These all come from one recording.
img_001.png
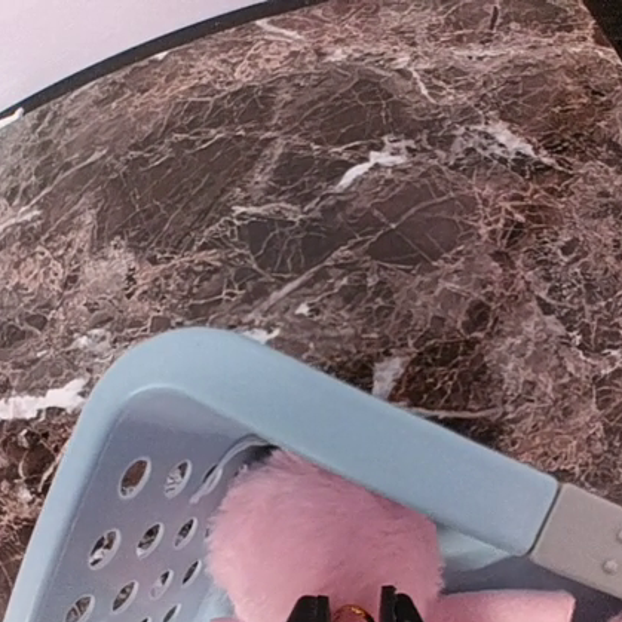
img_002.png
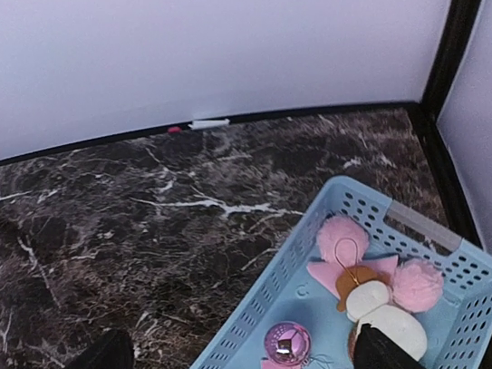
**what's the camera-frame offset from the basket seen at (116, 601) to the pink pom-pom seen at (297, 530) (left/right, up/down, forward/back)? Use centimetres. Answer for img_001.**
3.8 cm to the right, 1.4 cm up, 1.3 cm forward

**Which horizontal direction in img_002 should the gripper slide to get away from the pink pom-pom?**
left

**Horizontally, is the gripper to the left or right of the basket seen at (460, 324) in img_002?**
left

